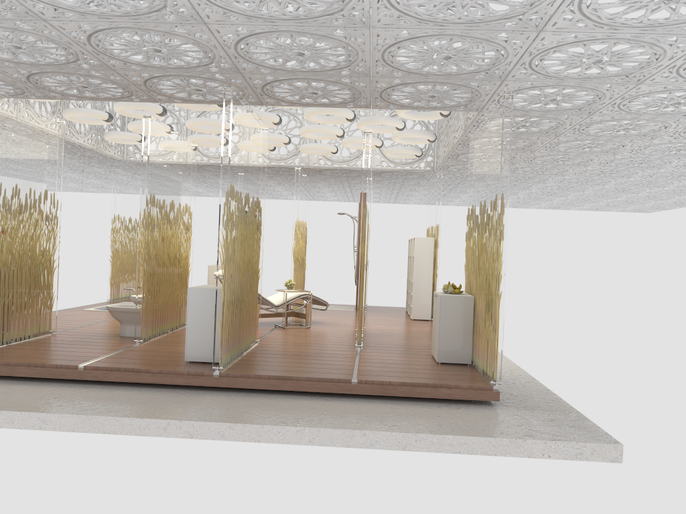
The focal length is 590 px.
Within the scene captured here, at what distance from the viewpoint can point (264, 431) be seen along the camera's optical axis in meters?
4.36

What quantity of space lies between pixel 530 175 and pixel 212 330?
794 centimetres

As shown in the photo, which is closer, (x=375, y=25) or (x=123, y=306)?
(x=375, y=25)

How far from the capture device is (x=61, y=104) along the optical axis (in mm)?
9433

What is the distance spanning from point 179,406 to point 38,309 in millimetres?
3086

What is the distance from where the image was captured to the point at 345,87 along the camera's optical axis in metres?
5.97

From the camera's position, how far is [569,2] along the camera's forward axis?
3.82 m

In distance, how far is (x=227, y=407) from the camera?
482 cm

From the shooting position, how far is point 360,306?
280 inches

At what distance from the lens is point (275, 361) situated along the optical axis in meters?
6.04

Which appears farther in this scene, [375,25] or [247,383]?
[247,383]

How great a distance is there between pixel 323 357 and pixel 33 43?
4.00 m

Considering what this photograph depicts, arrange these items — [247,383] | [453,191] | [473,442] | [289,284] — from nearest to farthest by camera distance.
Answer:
[473,442] < [247,383] < [289,284] < [453,191]

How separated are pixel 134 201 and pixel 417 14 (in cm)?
982

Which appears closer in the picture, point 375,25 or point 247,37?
point 375,25

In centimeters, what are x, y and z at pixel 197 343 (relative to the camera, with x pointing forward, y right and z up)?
(574, -141, -84)

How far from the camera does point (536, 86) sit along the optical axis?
5.68 m

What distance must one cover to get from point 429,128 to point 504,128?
20.6 feet

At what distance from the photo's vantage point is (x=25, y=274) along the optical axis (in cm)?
658

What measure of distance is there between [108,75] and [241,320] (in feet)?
9.14

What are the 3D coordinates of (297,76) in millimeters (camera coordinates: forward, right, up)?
(5706, -441, 1734)

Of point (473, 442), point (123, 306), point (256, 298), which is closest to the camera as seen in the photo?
point (473, 442)

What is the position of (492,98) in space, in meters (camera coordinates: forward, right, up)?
(6.14, 1.55, 1.65)
